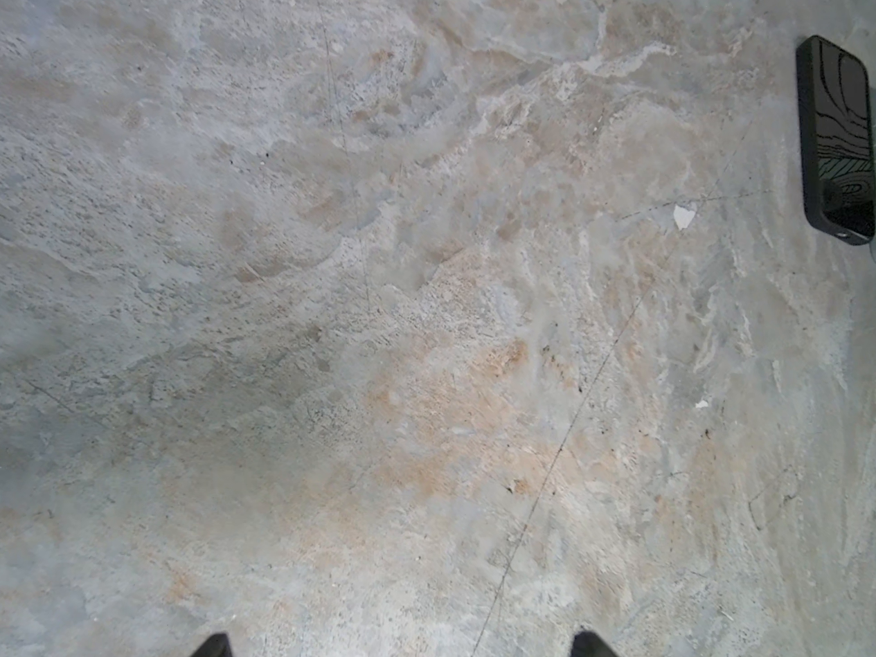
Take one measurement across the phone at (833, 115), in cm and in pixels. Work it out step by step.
True size ≈ 15.3 cm
Endpoints: (829, 42), (842, 239)
Size in the image = sqrt((842 - 829)^2 + (239 - 42)^2) = 197 px
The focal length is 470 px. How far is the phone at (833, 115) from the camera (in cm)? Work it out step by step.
Depth = focal length * true size / size in the image = 470 * 15.3 / 197 = 36.5 cm
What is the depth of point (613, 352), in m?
0.263
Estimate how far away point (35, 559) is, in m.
0.155
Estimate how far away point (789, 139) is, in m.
0.356
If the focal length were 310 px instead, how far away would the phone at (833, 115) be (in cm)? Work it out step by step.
Depth = focal length * true size / size in the image = 310 * 15.3 / 197 = 24.1 cm
